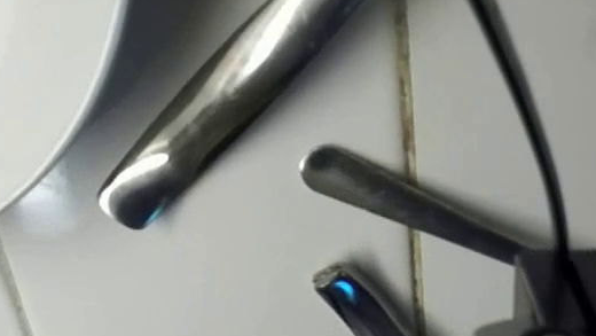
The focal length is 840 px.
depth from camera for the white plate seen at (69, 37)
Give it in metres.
~0.176 metres.
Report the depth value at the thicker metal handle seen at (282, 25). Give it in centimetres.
~18.4 centimetres.
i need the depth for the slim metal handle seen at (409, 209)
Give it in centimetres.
~19.8 centimetres.
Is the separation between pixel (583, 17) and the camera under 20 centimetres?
Yep.
